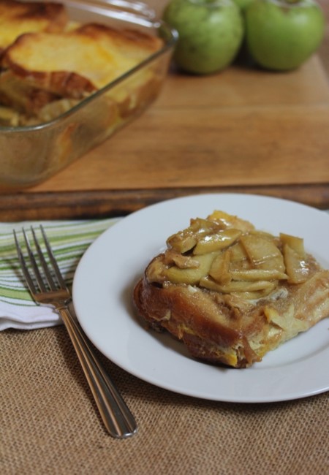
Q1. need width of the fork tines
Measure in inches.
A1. About 1.0 inches.

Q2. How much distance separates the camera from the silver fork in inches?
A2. About 26.8 inches.

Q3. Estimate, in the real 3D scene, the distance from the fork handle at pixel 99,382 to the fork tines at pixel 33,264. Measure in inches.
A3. About 5.1 inches.

